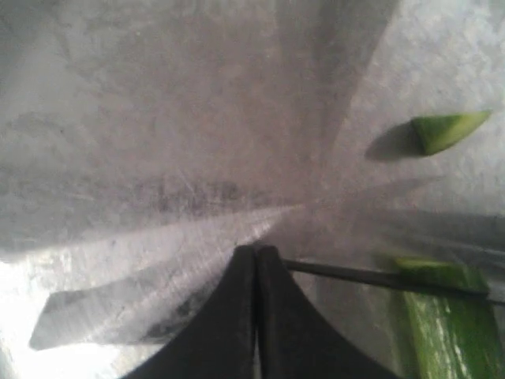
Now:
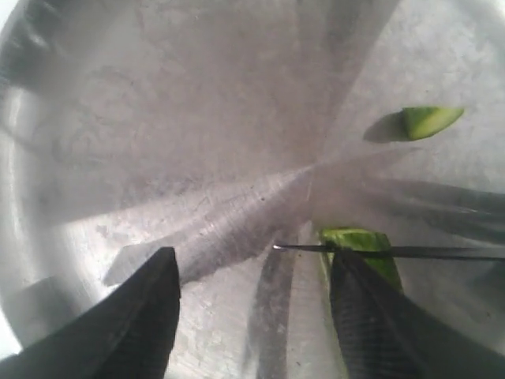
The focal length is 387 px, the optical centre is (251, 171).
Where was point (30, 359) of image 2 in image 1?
on the gripper
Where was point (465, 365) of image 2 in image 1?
on the gripper
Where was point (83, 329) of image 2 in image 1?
on the gripper
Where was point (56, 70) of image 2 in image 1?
out of view
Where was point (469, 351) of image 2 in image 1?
on the gripper
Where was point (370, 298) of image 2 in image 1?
on the gripper
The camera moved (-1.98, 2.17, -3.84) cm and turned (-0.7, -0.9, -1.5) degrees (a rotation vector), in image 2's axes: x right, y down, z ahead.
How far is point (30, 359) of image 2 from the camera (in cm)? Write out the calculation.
Match in image 1: it moves with the camera, so can't triangulate
Estimated depth ≈ 6.4 cm
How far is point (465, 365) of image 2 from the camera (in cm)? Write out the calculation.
Match in image 1: it moves with the camera, so can't triangulate
Estimated depth ≈ 6.2 cm
